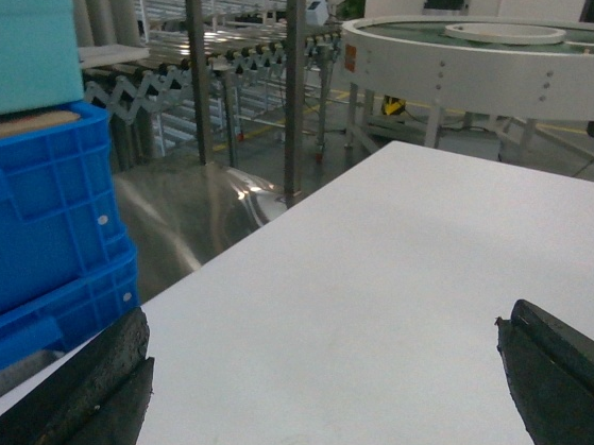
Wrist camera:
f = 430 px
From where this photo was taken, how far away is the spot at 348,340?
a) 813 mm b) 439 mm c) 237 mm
b
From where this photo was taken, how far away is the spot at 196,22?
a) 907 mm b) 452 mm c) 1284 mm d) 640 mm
c
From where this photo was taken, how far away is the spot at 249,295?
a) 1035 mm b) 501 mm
b
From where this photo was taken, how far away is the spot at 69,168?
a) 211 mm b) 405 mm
b
